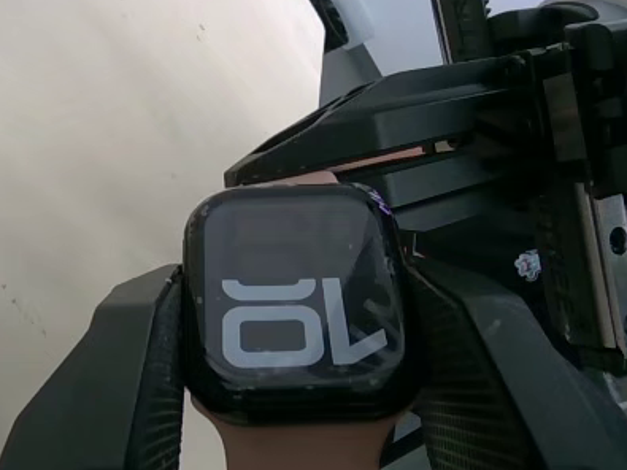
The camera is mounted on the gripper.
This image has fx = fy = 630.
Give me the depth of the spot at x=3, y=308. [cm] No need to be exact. 14 cm from the camera.
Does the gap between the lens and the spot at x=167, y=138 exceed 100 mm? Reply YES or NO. YES
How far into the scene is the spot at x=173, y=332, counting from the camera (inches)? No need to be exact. It's 3 in away.
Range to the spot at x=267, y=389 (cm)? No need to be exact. Maybe 8 cm.
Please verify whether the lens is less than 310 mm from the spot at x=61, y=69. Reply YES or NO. YES
